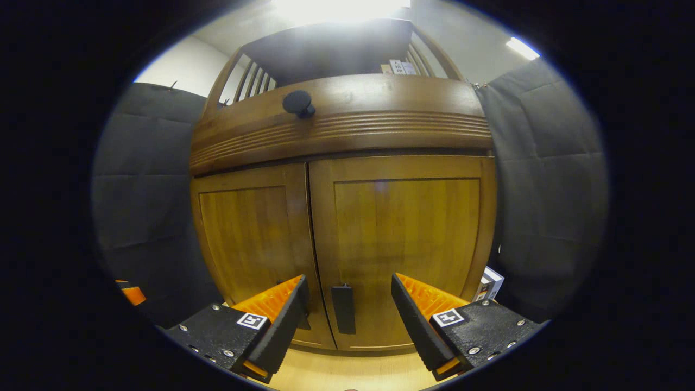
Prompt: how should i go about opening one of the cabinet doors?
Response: grip its dark handle and pull gently

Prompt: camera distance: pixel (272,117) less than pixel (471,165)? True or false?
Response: false

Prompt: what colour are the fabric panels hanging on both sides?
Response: they're dark grey.

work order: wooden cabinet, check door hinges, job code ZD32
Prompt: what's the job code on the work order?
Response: ZD32

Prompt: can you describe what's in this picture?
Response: a fisheye view of a wooden cabinet with two closed doors and a black knob above them, with dark fabric on either side and a gripper's two black and orange fingers in front.

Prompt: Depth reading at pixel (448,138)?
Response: approximately 19.4 cm

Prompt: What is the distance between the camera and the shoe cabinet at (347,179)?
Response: approximately 22.6 cm

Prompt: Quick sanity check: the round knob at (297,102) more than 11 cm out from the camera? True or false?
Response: true

